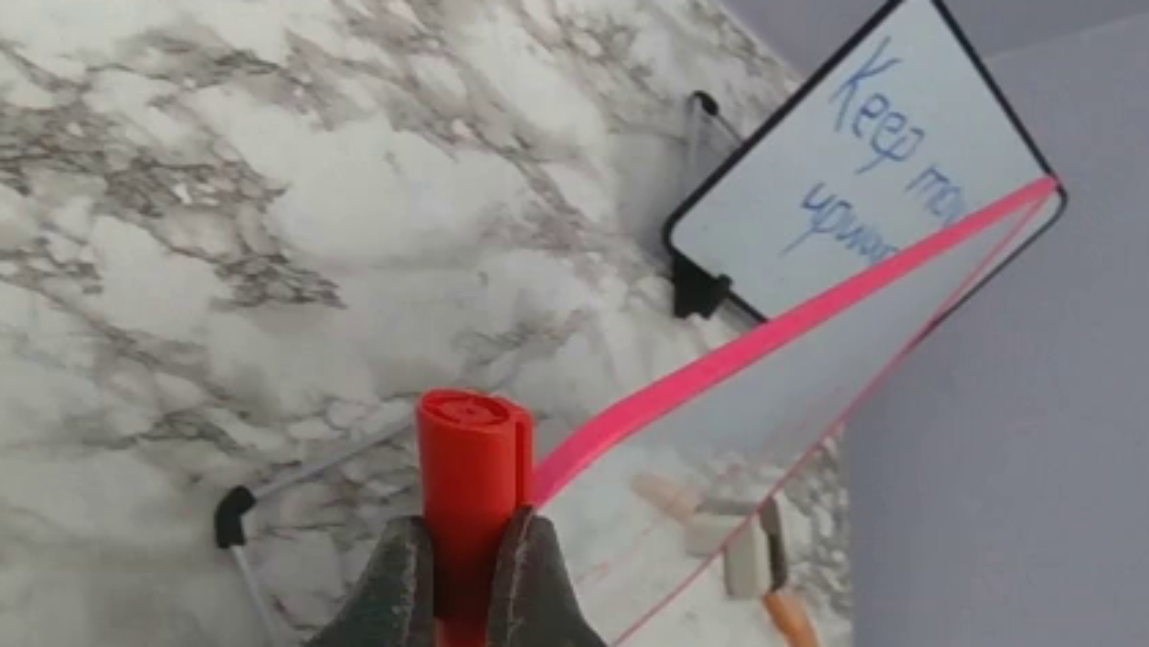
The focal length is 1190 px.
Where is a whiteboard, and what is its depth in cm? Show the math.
Location: (895, 143)
Opposite edges: (698, 265), (989, 74)
Apparent size = sqrt((989 - 698)**2 + (265 - 74)**2) = 348 px
Actual size ~ 21.5 cm
Distance = focal length * actual size / apparent size = 1190 * 21.5 / 348 = 73.5 cm
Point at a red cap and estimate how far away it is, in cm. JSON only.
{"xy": [467, 423], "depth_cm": 13.6}
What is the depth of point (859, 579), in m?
0.959
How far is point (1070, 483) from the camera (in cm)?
87.6
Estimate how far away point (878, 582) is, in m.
0.950
